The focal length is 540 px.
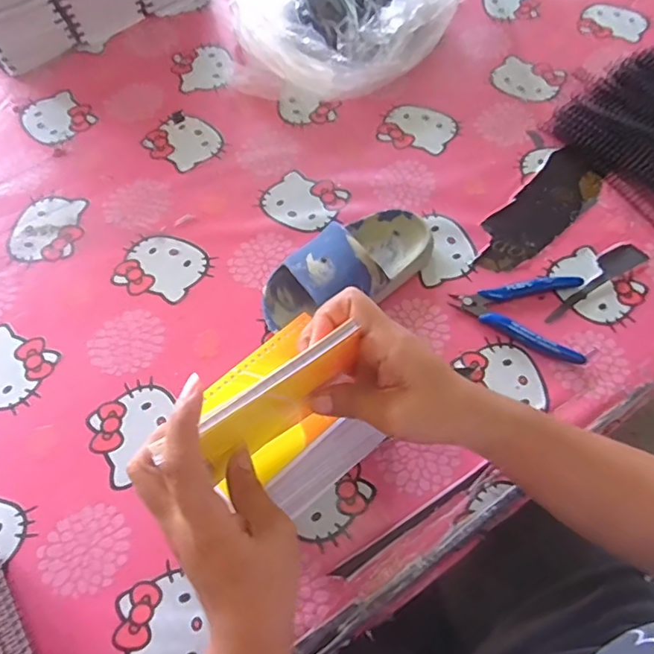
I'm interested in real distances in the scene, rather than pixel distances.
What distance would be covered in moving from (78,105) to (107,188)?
13.9cm

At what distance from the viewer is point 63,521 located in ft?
1.33

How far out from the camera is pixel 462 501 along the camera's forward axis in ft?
1.33

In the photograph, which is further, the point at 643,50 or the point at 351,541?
the point at 643,50

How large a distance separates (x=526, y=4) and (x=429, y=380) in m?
0.64

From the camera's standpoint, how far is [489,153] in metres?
0.60

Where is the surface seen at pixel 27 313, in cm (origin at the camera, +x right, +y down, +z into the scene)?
(-27.7, -1.1, 50.0)

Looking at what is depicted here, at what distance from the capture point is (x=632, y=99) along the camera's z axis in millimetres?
605

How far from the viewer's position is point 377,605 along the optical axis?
37.4 cm

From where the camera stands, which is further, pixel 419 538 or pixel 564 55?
pixel 564 55

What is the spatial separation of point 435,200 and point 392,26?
0.21 meters

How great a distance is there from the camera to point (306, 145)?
602 mm

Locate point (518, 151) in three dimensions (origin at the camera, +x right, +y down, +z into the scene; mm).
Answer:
(209, -191, 595)

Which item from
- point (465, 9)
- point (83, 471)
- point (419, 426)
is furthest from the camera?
point (465, 9)

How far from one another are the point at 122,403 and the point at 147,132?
0.32 metres

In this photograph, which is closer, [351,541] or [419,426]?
[419,426]

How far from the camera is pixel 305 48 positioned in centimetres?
60.2

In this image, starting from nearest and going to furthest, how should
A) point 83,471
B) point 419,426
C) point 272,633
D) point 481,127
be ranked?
point 272,633 < point 419,426 < point 83,471 < point 481,127

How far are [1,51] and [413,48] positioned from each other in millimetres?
479

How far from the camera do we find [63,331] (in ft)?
1.61

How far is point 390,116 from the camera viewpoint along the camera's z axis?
2.035 feet

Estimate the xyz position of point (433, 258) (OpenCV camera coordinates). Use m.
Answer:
(0.103, -0.065, 0.520)

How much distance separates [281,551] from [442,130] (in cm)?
49.8
